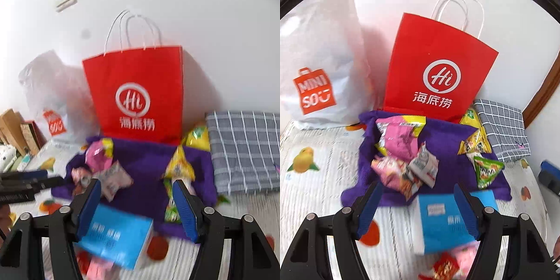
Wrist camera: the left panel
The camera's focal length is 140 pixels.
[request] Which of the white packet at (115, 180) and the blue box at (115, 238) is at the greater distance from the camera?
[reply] white packet
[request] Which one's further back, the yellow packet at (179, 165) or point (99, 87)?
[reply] point (99, 87)
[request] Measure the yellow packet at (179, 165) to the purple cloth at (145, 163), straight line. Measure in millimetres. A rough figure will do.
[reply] 112
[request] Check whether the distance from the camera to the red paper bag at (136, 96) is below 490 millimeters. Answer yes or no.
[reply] Yes.
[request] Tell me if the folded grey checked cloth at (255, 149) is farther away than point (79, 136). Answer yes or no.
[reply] No.
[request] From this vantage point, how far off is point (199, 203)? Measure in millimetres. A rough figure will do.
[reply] 79
